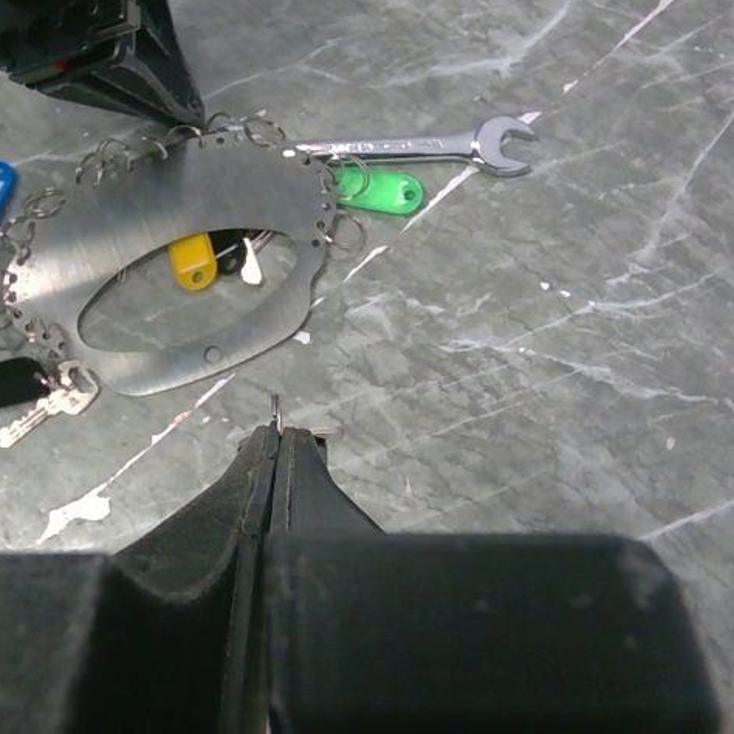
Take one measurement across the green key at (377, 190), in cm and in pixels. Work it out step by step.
True size: about 4.4 cm
Opposite edges: (337, 184), (423, 197)
Size in pixels = sqrt((423 - 337)^2 + (197 - 184)^2) = 87 px
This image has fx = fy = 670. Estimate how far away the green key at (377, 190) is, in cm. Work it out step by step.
Distance = focal length * true size / size in pixels = 670 * 4.4 / 87 = 33.9 cm
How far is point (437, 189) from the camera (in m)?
0.347
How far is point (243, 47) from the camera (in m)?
0.372
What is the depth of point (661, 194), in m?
0.342
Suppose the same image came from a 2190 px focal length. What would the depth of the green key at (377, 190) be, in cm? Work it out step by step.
Distance = focal length * true size / size in pixels = 2190 * 4.4 / 87 = 110.8 cm
